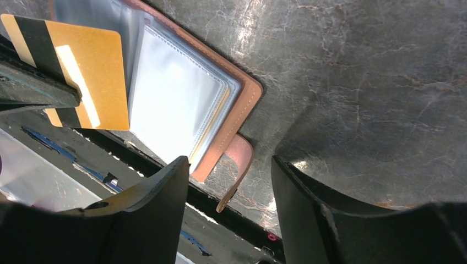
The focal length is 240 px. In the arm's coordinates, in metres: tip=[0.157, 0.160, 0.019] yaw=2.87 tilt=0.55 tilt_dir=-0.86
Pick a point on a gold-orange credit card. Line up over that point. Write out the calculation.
Gold-orange credit card: at (72, 51)
Where the gripper would land: (238, 150)
Error right in the image ≈ -0.090 m
Error up in the image ≈ 0.062 m
Image right, in the arm's axes = (cos(yaw), sin(yaw)) = (cos(2.87), sin(2.87)) = (-0.963, 0.268)
Image up, in the arm's axes = (-sin(yaw), cos(yaw)) = (-0.268, -0.963)
Move = error right * image right + error up * image up = -0.090 * (-0.963, 0.268) + 0.062 * (-0.268, -0.963) = (0.070, -0.084) m
Target = tip + move = (0.157, 0.160) + (0.070, -0.084) = (0.227, 0.076) m
Distance to move = sqrt(0.070^2 + (-0.084)^2) = 0.109 m
Lined up to begin with (within 0.02 m)? 0.109 >= 0.02, so no
